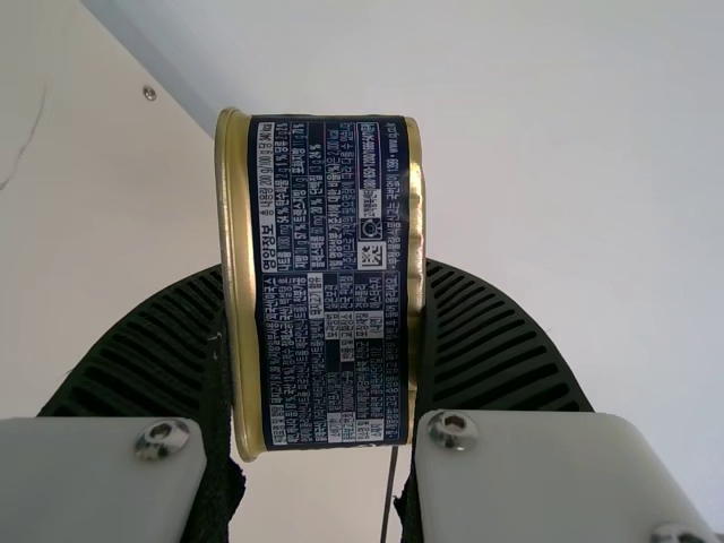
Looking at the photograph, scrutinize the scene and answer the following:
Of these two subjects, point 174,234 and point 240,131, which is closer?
point 240,131

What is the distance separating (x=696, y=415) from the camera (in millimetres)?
869

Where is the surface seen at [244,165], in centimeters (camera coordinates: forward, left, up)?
(10.0, 2.7, 2.2)

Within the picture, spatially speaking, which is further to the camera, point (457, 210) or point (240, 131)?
point (457, 210)

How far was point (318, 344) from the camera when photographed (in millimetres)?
107

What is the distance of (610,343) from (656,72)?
527 mm

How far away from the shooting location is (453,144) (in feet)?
1.663

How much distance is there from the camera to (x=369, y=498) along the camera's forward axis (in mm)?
656

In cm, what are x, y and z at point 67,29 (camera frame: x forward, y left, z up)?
(38.5, 26.0, 20.6)

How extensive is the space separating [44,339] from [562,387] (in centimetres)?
37.3

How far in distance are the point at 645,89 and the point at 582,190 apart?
136mm

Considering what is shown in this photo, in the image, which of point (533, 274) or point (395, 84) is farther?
point (533, 274)

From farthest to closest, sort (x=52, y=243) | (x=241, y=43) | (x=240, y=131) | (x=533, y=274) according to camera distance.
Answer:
1. (x=533, y=274)
2. (x=241, y=43)
3. (x=52, y=243)
4. (x=240, y=131)

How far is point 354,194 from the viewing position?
0.102 meters

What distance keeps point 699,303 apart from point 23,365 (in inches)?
33.34

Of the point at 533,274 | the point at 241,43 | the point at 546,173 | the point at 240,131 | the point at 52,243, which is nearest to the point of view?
the point at 240,131

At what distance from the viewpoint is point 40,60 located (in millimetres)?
360

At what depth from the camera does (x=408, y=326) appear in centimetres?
10.8

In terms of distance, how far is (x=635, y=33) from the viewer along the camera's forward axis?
0.391m

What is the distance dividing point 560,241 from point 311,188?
1.932 ft

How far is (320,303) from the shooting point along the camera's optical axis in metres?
0.105

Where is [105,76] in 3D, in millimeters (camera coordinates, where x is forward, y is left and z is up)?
(409, 240, 176)

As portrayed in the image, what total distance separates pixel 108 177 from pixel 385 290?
38.1cm
